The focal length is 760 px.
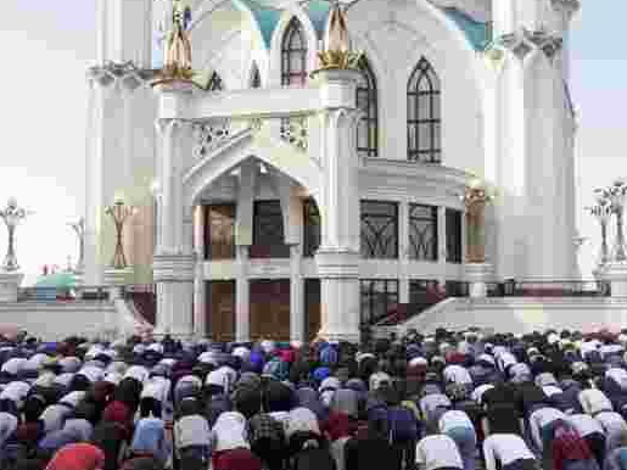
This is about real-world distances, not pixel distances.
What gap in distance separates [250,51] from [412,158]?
9776 mm

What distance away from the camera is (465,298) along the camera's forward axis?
3072 centimetres

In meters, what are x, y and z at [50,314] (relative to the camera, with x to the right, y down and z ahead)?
(-10.93, 3.34, 32.30)

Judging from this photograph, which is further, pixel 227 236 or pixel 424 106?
pixel 424 106

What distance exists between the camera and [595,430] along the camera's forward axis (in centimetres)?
948

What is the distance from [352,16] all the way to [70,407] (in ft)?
97.7

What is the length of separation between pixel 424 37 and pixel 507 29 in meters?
4.34

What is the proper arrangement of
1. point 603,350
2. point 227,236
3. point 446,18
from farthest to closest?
point 446,18 > point 227,236 > point 603,350

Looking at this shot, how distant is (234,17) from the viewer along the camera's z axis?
39396 millimetres

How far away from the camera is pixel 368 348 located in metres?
20.6

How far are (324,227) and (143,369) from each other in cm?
1395

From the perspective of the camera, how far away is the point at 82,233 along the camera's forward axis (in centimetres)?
3633

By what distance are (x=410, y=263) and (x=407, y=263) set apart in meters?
0.28

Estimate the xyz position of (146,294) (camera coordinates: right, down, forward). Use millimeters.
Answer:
(-7161, 2560, 33244)

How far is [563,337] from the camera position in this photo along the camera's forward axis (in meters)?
21.9

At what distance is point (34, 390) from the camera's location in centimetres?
1236

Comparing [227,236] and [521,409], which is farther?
[227,236]

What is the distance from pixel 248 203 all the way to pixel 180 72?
5674 mm

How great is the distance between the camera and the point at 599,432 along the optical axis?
9425 millimetres

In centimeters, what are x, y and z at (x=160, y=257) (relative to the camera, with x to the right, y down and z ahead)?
(-569, 85, 2877)

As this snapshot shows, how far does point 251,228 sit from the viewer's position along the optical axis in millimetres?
30917

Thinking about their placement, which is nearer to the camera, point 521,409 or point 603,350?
point 521,409

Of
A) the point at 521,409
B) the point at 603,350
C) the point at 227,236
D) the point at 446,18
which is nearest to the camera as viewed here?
the point at 521,409
